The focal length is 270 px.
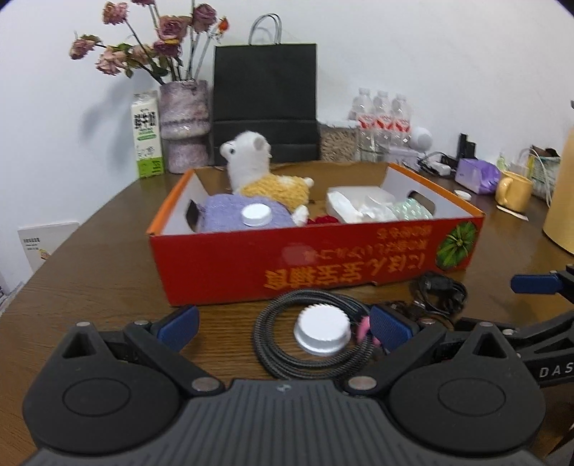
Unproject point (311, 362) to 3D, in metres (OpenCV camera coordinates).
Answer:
(0.018, 0.082, 0.165)

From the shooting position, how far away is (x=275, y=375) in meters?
0.159

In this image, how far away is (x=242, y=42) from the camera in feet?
1.930

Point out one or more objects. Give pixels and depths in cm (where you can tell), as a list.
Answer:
- purple cloth (230, 213): 29.6 cm
- plush alpaca (258, 169): 34.2 cm
- white cap (321, 334): 18.0 cm
- red box (287, 258): 20.9 cm
- coiled braided cable (272, 344)

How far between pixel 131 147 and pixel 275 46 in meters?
0.515

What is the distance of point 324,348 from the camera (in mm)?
177

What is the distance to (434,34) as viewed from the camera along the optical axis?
583mm

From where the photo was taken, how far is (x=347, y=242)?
211mm

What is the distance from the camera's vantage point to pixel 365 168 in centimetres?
42.3

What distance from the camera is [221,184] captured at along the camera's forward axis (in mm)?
399

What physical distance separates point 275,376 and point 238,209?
7.76 inches

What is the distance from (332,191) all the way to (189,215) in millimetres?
197

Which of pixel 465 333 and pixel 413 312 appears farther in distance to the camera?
pixel 413 312

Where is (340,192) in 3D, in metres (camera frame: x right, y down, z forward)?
(0.076, -0.065, 0.359)

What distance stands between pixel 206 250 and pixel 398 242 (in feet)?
0.526

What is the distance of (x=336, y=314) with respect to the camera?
0.641 ft

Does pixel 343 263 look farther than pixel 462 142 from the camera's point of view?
No

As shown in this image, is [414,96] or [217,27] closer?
[217,27]
